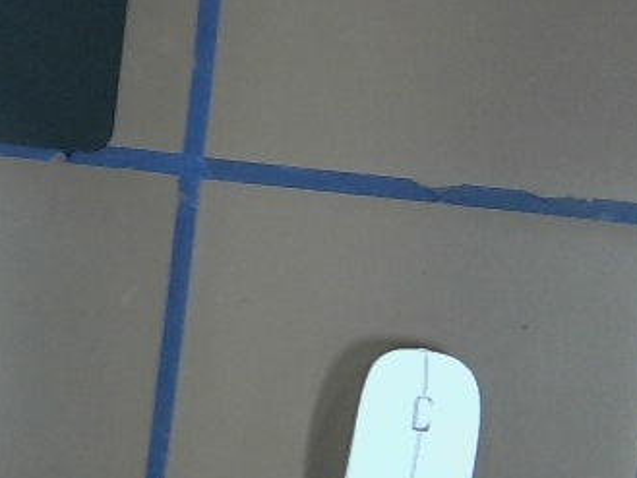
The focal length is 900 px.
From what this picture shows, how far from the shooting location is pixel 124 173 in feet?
1.348

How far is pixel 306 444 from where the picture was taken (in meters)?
0.444

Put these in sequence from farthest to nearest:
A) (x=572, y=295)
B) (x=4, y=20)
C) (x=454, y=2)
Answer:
(x=572, y=295), (x=454, y=2), (x=4, y=20)

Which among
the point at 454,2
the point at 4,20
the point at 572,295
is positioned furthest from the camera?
the point at 572,295

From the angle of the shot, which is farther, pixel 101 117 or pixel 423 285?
pixel 423 285

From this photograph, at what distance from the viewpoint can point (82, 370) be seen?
1.389 ft

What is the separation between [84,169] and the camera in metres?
0.408

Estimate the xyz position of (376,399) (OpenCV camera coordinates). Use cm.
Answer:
(2.7, 7.6, 43.3)

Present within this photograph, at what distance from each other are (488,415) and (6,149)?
26.4 cm

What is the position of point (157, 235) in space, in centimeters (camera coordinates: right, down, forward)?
(-7.5, -0.2, 41.8)

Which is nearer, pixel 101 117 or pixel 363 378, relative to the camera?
pixel 101 117

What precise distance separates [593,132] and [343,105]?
4.61 inches

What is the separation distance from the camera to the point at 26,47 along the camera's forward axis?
1.295 feet

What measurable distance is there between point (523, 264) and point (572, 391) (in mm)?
69

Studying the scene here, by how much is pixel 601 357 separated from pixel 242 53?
226mm

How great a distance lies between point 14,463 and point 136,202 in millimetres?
143

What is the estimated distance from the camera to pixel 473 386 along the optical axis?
1.438 feet

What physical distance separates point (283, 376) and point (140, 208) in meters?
0.107

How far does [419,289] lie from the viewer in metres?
0.439

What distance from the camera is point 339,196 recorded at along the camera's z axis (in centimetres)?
42.6

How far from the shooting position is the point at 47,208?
0.409 metres

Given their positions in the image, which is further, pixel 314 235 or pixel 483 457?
pixel 483 457

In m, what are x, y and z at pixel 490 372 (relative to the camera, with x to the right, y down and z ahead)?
(0.083, 0.065, 0.450)
